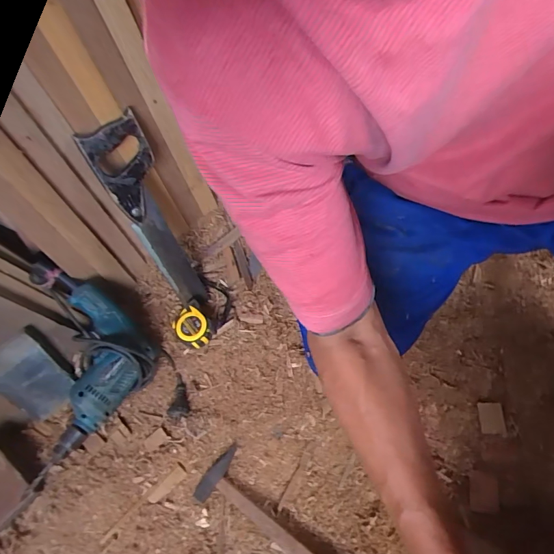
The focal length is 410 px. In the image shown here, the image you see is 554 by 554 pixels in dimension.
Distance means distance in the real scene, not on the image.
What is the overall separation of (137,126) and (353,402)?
1.637ft

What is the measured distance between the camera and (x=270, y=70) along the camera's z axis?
0.23 meters

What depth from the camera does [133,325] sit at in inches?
28.25

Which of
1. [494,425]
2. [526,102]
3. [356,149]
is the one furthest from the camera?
[494,425]

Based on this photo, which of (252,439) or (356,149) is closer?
(356,149)

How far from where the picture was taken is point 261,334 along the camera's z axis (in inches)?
29.10

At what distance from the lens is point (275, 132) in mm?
247

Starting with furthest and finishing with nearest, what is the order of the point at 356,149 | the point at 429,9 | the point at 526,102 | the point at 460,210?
the point at 460,210, the point at 526,102, the point at 356,149, the point at 429,9

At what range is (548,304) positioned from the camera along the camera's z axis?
755 millimetres

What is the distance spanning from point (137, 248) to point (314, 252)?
0.54 metres

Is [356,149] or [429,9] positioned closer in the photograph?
[429,9]

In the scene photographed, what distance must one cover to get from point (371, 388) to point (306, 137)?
228 mm

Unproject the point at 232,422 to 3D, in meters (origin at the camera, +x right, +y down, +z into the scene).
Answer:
(-0.074, 0.240, 0.685)

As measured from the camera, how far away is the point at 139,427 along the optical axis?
0.67 m

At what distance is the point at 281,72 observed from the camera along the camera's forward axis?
0.23 meters

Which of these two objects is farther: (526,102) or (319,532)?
(319,532)

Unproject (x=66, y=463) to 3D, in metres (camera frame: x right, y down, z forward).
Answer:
(-0.314, 0.279, 0.620)

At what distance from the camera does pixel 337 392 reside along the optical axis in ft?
1.25

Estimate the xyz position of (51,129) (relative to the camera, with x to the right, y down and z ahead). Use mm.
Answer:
(-316, -207, 581)

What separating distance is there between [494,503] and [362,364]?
0.44 m

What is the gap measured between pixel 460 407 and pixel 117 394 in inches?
22.02

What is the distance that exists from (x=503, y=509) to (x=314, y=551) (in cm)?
28.9

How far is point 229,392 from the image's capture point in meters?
0.71
